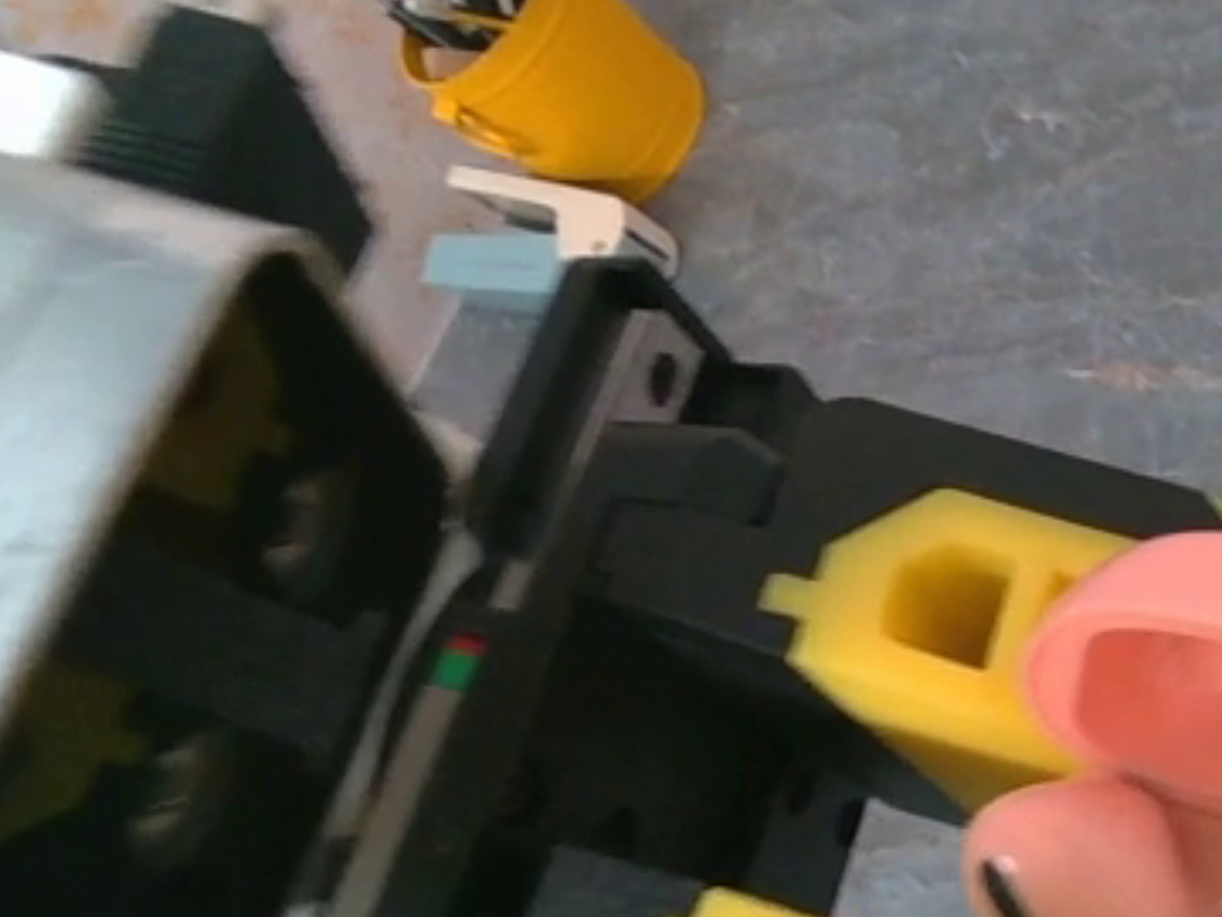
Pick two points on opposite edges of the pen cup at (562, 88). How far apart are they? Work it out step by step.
True span ≈ 9.6 cm
Edge pixels: (485, 148), (647, 24)
Span in the image = sqrt((647 - 485)^2 + (148 - 24)^2) = 204 px
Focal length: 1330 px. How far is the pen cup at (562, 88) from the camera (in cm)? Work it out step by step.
Depth = focal length * true span / span in the image = 1330 * 9.6 / 204 = 62.6 cm
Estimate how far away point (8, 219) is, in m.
0.068
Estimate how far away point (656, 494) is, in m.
0.133
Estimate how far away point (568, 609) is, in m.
0.129
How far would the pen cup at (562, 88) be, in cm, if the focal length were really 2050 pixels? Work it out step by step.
Depth = focal length * true span / span in the image = 2050 * 9.6 / 204 = 96.5 cm
